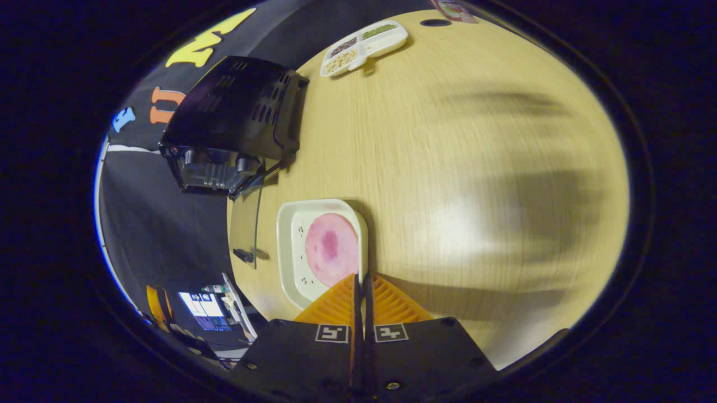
| camera-to-pixel (x=343, y=139) distance (centimeters) | 18.1 |
| point-to-point distance pixel (x=482, y=167)–pixel (x=428, y=261) (centimeters) | 8.2 |
| pixel (x=468, y=304)/pixel (x=280, y=194) farther from lens | pixel (x=280, y=194) |
| depth at pixel (x=482, y=167) (centimeters) | 9.5 |
| front-most of pixel (x=428, y=261), pixel (x=284, y=239) | pixel (x=428, y=261) |
